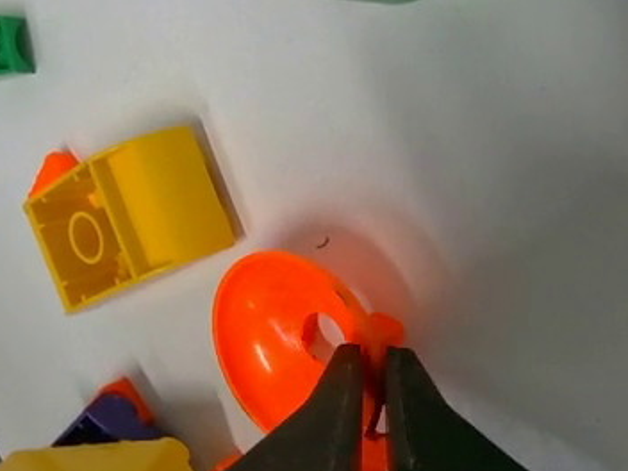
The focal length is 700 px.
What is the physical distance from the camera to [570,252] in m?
0.127

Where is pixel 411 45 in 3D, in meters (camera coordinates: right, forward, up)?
(0.019, 0.139, 0.037)

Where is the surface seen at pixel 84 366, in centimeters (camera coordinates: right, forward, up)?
(-7.3, 23.1, -4.2)

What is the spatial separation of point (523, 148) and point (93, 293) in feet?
0.376

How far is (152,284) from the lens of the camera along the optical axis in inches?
7.94

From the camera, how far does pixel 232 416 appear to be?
19.3 centimetres

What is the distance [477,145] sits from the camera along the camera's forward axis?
134 millimetres

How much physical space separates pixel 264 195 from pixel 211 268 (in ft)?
0.094

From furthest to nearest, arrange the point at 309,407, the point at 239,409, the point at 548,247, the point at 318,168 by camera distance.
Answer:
the point at 239,409 → the point at 318,168 → the point at 548,247 → the point at 309,407

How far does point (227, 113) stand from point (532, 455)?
10.4 centimetres

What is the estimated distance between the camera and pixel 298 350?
0.162 meters

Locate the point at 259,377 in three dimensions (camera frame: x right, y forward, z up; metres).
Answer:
(-0.013, 0.167, -0.034)

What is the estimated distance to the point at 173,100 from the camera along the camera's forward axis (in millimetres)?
182

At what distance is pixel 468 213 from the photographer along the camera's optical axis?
13.8 centimetres

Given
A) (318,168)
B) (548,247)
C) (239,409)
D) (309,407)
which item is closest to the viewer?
(309,407)

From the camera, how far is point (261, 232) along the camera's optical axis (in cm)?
17.3

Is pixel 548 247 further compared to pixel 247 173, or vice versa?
pixel 247 173

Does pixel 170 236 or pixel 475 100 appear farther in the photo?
pixel 170 236

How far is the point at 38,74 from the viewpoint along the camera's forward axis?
213 mm

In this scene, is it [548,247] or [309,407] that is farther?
[548,247]

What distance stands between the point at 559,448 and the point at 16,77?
0.184m

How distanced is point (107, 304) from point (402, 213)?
0.109m

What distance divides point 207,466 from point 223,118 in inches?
3.95
